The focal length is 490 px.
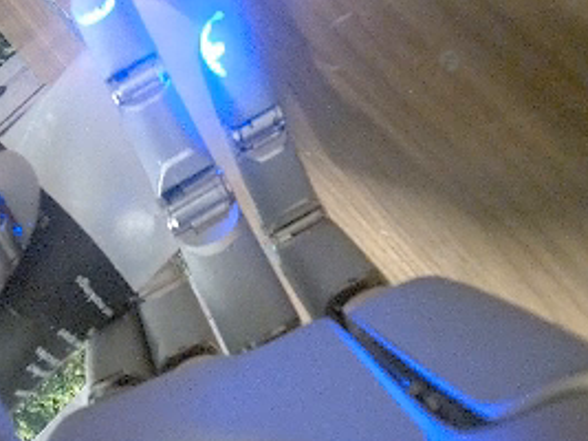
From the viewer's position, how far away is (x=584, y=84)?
101 millimetres

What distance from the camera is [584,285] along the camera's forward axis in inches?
5.17

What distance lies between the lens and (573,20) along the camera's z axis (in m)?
0.10

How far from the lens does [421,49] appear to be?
11.9cm

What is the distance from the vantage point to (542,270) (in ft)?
0.45

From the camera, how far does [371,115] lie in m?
0.14

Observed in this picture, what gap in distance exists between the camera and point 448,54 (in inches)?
4.53

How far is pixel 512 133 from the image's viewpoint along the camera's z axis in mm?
118
